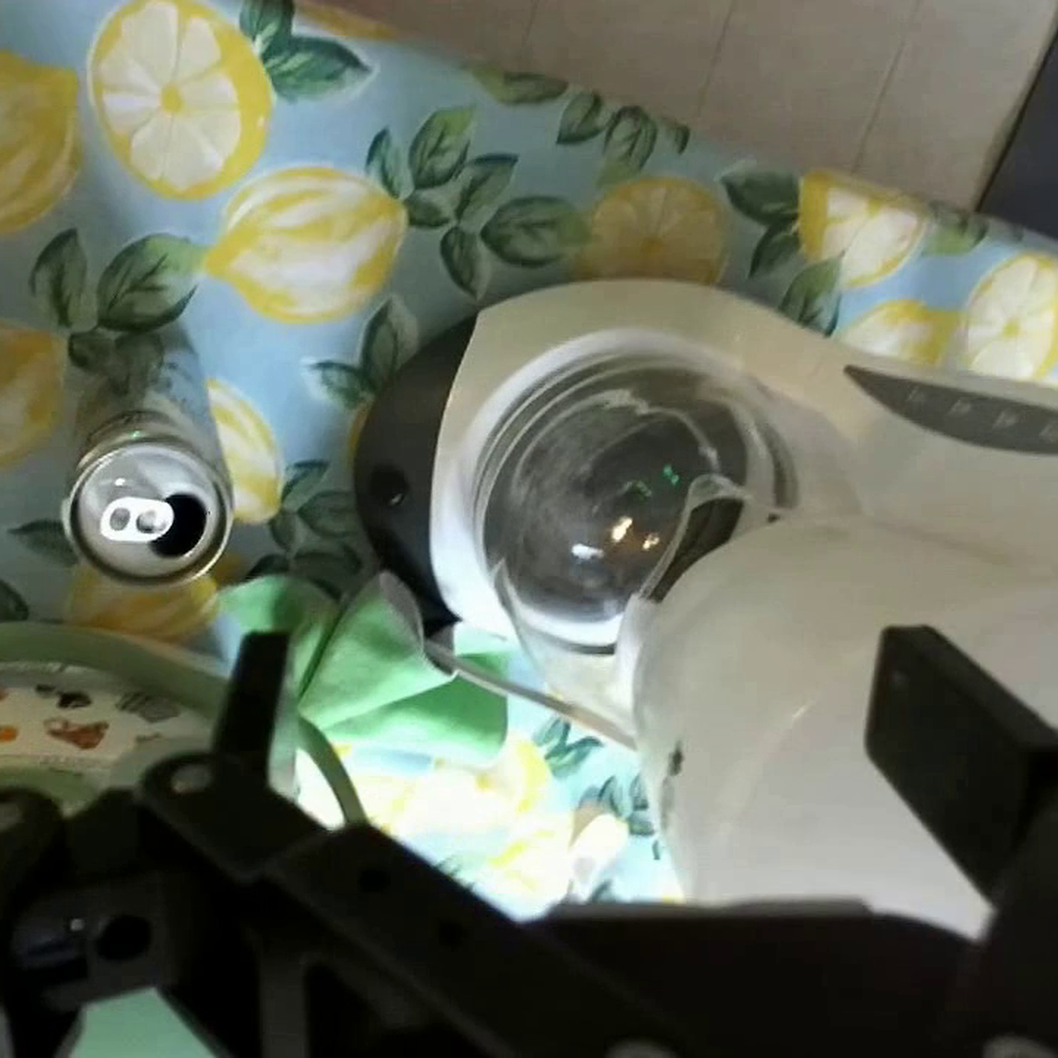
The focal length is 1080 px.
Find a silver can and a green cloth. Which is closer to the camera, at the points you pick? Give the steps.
Silver can: at (149, 497), depth ≈ 35.8 cm
Green cloth: at (376, 695), depth ≈ 53.5 cm
Compare the depths: 35.8 < 53.5
Closer to the camera: silver can
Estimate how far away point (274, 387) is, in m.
0.509
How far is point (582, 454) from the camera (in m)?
0.499
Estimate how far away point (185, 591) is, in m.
0.543
